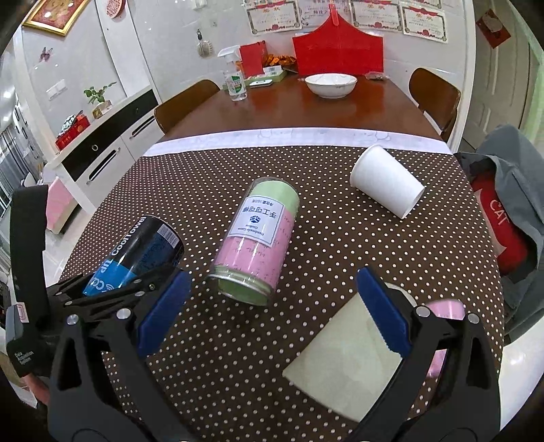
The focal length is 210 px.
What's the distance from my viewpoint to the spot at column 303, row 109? 52.5 centimetres
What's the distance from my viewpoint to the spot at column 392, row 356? 9.9 centimetres
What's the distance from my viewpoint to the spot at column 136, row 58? 98.5 centimetres
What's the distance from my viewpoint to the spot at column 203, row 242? 28.3 centimetres
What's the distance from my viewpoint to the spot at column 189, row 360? 17.3 centimetres
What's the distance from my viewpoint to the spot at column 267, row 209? 21.2 centimetres
